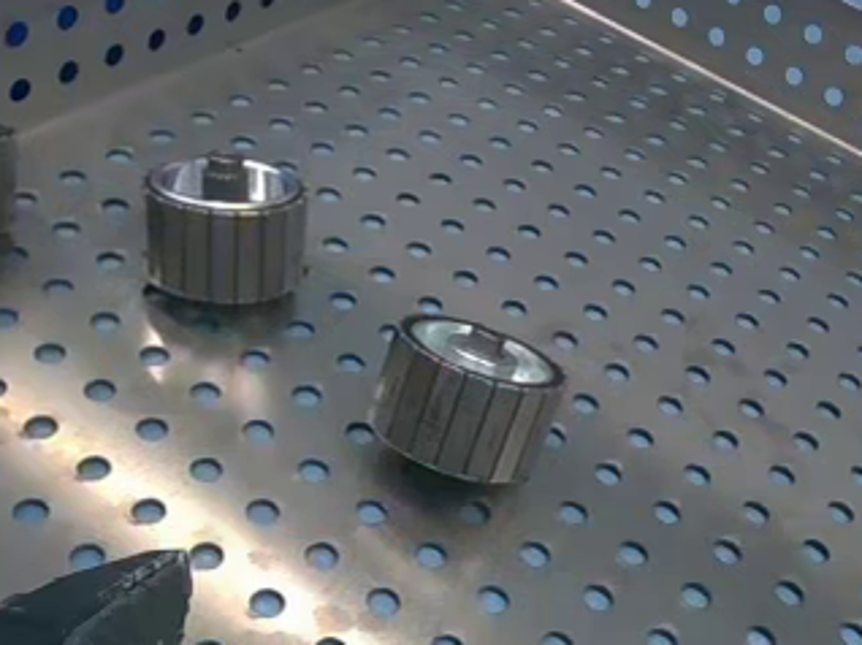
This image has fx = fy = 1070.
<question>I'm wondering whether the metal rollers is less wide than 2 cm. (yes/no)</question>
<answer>No</answer>
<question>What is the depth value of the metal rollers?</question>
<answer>22.2 cm</answer>
